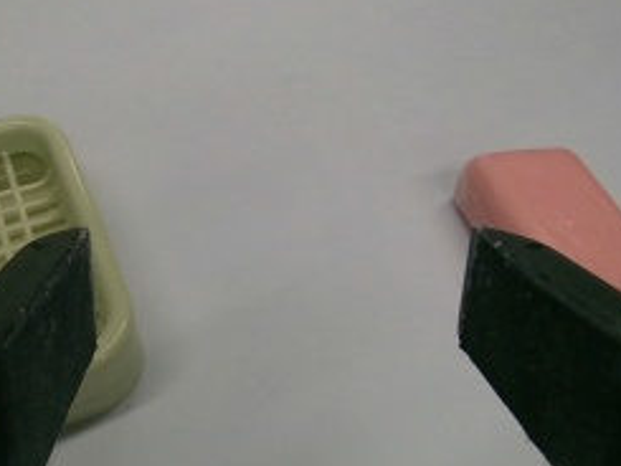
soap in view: Yep.
